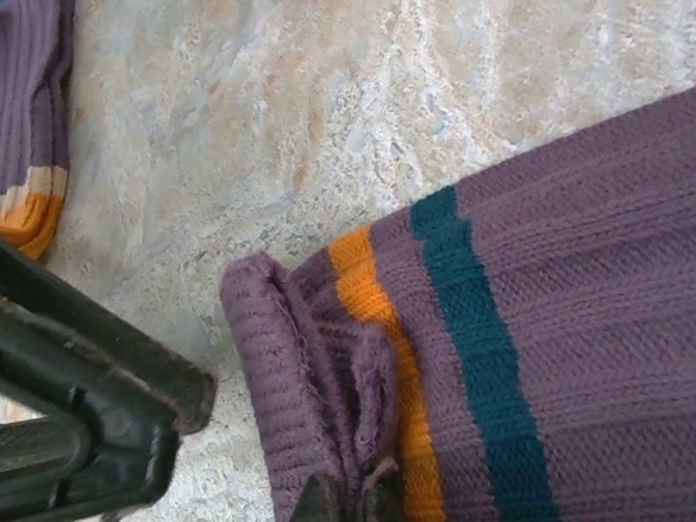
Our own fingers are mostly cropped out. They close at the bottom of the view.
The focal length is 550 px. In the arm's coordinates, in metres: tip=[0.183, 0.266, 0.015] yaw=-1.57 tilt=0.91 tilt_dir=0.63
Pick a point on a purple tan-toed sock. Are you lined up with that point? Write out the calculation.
Purple tan-toed sock: pixel (10, 59)
Spot straight below the gripper: (387, 495)
Gap right in the image ≈ -0.205 m
Gap up in the image ≈ 0.188 m
Image right, in the arm's axes = (cos(yaw), sin(yaw)) = (cos(-1.57), sin(-1.57)) = (0.001, -1.000)
Image up, in the arm's axes = (-sin(yaw), cos(yaw)) = (1.000, 0.001)
Move = gap right × image right + gap up × image up = -0.205 × (0.001, -1.000) + 0.188 × (1.000, 0.001) = (0.188, 0.205) m
Goal = tip + move = (0.183, 0.266) + (0.188, 0.205) = (0.371, 0.471) m
Length of the move = √(0.188² + 0.205²) = 0.278 m
Lined up (within 0.02 m)? 0.278 ≥ 0.02, so no
